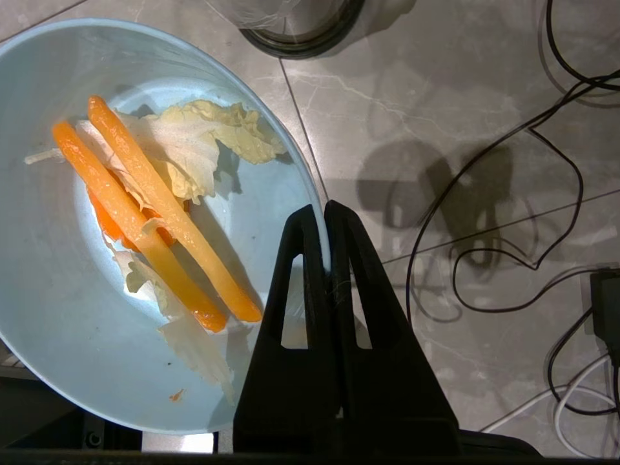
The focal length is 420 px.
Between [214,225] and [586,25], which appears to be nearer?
[214,225]

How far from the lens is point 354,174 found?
0.72m

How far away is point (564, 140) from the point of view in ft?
2.24

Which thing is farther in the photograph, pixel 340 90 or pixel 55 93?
pixel 340 90

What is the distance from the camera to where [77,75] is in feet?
0.41

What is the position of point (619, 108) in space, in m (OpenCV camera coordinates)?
(0.481, -0.193, 0.668)

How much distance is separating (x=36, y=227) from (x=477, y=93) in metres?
0.68

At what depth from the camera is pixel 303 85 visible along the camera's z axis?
0.70 metres

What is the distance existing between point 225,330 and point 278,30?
22.18 inches

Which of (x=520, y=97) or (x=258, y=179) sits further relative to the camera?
(x=520, y=97)

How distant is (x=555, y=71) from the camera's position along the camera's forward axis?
66.6cm

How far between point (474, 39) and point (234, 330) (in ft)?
2.23

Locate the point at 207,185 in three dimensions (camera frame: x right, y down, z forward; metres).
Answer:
(-0.036, -0.017, 0.144)

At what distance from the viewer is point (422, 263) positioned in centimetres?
73.2

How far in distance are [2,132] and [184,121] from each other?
0.189 feet

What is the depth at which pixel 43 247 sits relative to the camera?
0.503 feet

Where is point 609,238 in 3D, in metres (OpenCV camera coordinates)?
(0.489, 0.010, 0.702)

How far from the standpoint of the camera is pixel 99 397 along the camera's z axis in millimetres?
143

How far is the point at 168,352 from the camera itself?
0.17m

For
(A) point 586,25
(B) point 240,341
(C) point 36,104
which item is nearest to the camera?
(C) point 36,104

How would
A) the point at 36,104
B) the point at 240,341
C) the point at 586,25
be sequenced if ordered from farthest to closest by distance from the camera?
the point at 586,25
the point at 240,341
the point at 36,104

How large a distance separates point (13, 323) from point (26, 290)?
0.01m

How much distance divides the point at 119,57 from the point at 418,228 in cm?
64.7
